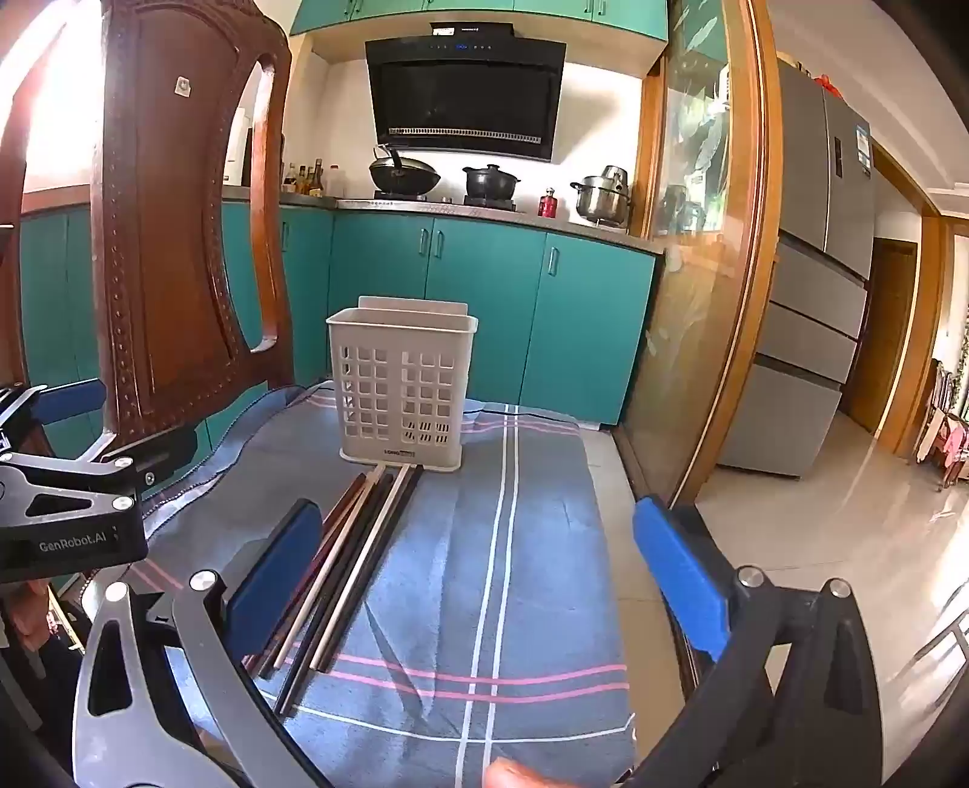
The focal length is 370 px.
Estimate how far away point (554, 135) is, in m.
1.403
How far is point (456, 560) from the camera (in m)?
0.272
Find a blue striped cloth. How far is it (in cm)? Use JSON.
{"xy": [520, 545], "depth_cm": 29.1}
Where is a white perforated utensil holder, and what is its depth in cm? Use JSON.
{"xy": [402, 391], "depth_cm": 35.5}
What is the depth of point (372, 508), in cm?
31.7
